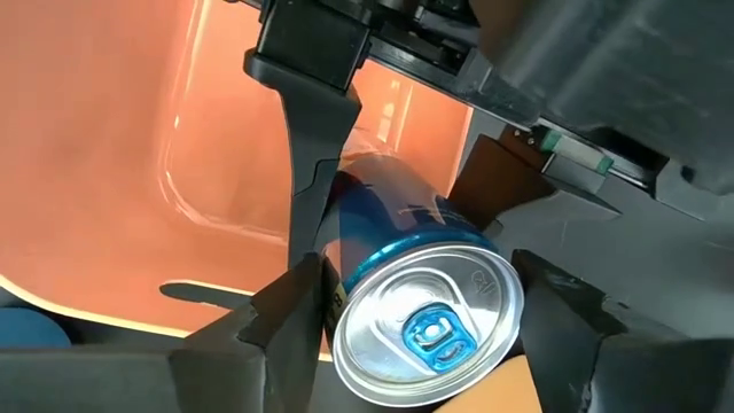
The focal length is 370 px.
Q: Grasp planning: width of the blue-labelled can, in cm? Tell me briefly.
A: About 6.3 centimetres, judging by the image.
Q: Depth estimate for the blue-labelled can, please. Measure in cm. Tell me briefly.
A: Approximately 9.2 centimetres.
